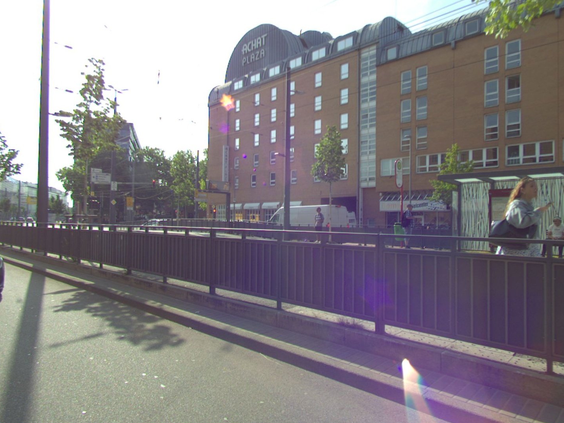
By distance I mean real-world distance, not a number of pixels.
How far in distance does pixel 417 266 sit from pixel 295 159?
1475 inches

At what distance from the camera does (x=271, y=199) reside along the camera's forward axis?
51654 millimetres

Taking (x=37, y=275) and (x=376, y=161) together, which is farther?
(x=376, y=161)

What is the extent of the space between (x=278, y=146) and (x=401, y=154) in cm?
1757

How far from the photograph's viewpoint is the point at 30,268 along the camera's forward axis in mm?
10493

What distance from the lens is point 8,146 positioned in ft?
68.4

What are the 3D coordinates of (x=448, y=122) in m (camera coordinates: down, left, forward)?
(-7.79, -14.99, 35.26)

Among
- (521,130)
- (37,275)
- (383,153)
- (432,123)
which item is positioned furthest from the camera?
(383,153)

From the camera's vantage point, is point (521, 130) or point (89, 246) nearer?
point (89, 246)

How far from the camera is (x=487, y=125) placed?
114ft

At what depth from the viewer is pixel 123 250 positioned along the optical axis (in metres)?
7.99

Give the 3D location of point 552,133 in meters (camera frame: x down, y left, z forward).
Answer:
(-5.77, -20.48, 29.67)

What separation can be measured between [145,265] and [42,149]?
8.71 metres

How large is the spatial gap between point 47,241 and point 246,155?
45.1 metres

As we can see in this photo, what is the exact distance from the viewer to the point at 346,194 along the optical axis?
4308 cm

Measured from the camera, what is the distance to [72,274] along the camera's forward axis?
9243mm

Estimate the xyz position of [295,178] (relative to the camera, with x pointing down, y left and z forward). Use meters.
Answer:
(-3.98, -1.68, 48.61)

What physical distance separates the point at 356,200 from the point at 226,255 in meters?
37.7

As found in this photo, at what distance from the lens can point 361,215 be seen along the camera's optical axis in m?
42.3

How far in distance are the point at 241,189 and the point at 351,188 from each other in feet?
62.4

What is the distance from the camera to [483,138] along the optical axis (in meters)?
33.2

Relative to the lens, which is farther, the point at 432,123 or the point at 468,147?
the point at 432,123

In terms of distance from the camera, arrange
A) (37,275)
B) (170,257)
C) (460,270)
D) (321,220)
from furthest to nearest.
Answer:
(321,220) → (460,270) → (37,275) → (170,257)
